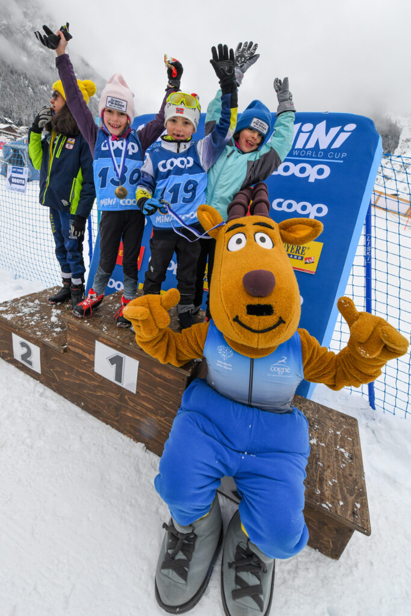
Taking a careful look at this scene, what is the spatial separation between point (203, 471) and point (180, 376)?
1.54ft

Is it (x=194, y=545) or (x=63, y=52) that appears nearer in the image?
(x=194, y=545)

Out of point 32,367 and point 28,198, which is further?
point 28,198

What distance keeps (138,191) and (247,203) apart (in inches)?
23.9

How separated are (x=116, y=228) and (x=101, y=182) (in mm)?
288

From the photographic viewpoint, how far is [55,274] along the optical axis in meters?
4.14

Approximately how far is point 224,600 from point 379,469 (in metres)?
1.32

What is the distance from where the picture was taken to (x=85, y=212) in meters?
2.10

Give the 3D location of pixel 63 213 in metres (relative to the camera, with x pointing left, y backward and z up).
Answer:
(1.11, -2.21, 0.74)

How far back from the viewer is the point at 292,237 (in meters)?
1.22

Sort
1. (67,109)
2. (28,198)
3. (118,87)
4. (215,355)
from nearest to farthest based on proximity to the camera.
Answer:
(215,355) < (118,87) < (67,109) < (28,198)

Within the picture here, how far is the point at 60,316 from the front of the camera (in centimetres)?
229

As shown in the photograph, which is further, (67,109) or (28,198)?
(28,198)

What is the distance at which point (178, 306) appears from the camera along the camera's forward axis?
1838 millimetres

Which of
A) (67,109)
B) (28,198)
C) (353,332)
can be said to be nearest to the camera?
(353,332)

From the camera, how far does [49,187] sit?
2.14 m

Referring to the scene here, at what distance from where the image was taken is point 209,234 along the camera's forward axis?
1.39 m

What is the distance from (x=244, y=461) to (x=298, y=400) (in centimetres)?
90

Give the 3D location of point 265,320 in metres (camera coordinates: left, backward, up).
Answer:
(-0.22, -1.02, -0.05)

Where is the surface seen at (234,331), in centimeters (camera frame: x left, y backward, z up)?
(-11, -107, -9)

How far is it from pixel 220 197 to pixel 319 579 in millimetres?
1987

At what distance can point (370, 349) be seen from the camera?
104cm

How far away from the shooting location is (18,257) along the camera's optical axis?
4.53m
